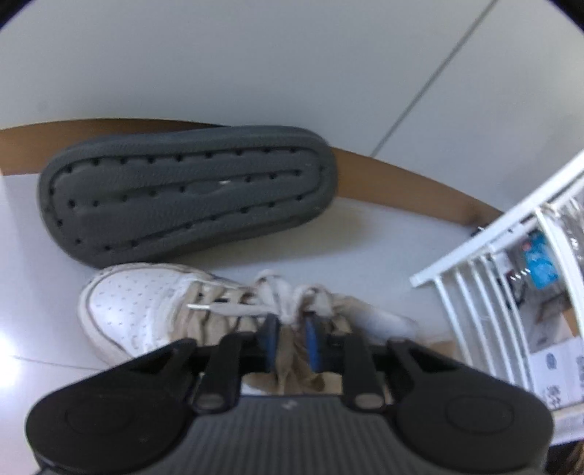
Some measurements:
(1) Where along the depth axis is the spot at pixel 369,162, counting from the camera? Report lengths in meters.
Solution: 0.348
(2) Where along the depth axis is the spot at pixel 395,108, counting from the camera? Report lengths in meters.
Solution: 0.260
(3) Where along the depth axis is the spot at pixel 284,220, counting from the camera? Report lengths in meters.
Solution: 0.250
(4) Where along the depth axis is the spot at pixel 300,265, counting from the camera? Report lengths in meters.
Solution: 0.278
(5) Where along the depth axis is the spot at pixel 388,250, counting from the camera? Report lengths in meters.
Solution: 0.340
